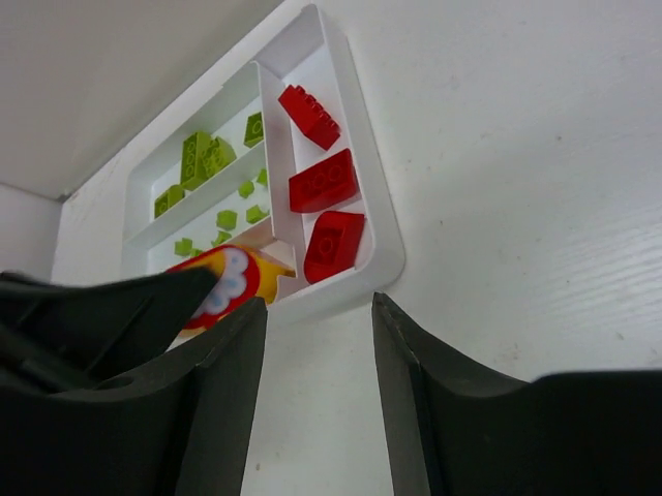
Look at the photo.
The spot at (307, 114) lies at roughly 34.9 centimetres from the camera.
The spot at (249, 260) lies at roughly 24.4 centimetres from the camera.
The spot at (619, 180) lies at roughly 22.3 centimetres from the camera.
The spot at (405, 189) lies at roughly 30.7 centimetres from the camera.
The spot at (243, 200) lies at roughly 42.2 centimetres from the camera.
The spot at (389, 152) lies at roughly 32.6 centimetres from the camera.
